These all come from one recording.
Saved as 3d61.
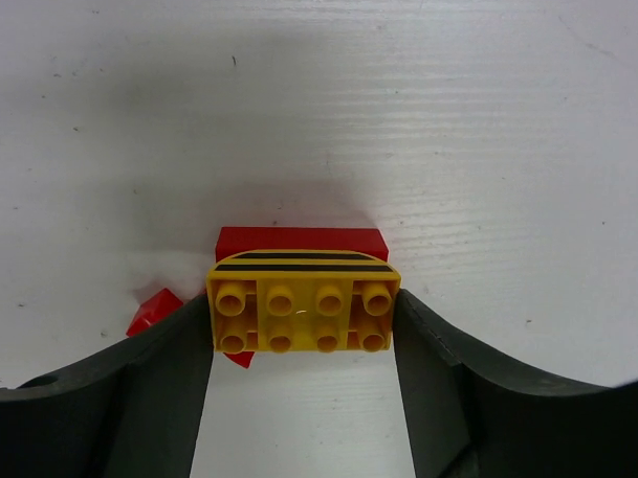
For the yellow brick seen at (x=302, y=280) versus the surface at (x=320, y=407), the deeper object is the surface at (x=320, y=407).
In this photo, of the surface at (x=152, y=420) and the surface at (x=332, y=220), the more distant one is the surface at (x=332, y=220).
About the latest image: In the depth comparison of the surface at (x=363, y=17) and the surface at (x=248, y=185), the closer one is the surface at (x=363, y=17).
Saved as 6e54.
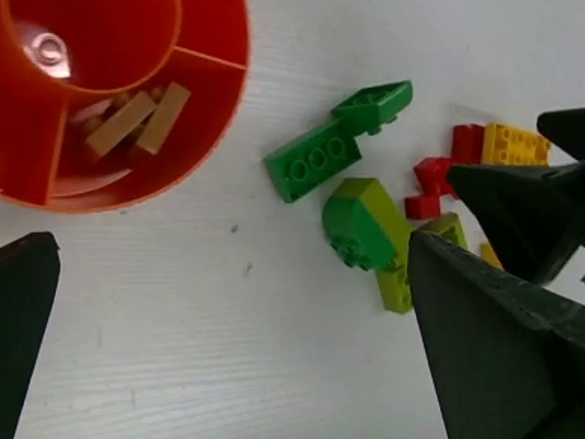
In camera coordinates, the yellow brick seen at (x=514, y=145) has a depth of 44 cm.
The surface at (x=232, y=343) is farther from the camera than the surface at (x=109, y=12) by 12 cm.
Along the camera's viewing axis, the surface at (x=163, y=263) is 34 cm out.
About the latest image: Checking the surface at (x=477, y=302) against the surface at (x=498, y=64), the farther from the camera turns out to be the surface at (x=498, y=64).
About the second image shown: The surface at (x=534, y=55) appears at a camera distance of 51 cm.
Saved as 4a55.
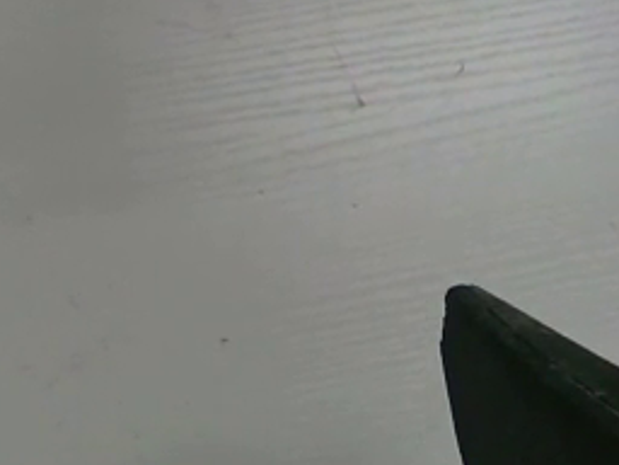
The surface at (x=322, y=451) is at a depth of 35 cm.
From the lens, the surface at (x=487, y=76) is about 35 cm away.
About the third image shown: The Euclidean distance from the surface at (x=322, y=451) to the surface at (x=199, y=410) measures 5 cm.
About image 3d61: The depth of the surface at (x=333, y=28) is 14 cm.
